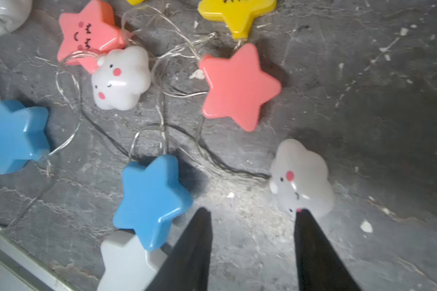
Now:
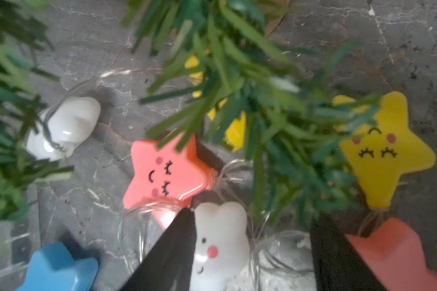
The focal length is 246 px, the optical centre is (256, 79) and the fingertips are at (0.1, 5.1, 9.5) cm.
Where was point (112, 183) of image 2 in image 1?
[52, 53]
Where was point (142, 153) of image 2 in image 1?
[67, 21]
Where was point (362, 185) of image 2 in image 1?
[226, 23]
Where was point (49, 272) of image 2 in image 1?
[7, 113]
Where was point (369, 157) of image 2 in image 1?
[230, 2]
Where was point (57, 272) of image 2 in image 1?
[13, 113]
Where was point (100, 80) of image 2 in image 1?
out of view
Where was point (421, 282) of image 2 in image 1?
[257, 80]
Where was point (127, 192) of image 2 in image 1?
[59, 50]
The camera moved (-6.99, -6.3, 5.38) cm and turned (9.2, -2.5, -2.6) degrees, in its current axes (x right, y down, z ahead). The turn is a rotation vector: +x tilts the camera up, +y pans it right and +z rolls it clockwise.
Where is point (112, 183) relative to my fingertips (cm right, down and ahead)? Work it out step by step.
In image 1: (52, 53)
Lens distortion: small, but non-square pixels can throw off triangulation
Depth: about 17.5 cm
Right of the camera: about -10.2 cm
Down from the camera: about 6.9 cm
Offset = (right, down, depth) - fingertips = (-10.2, 6.9, 17.5) - (0.1, 5.1, 9.5) = (-10.3, 1.8, 8.0) cm
If I closed now, would that point be between the fingertips? no
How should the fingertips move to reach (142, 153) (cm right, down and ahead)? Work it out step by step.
In image 1: (67, 21)
Lens distortion: small, but non-square pixels can throw off triangulation
Depth: about 16.1 cm
Right of the camera: about -7.5 cm
Down from the camera: about 4.5 cm
Offset = (right, down, depth) - fingertips = (-7.5, 4.5, 16.1) - (0.1, 5.1, 9.5) = (-7.6, -0.6, 6.6) cm
If I closed now, would that point be between the fingertips? no
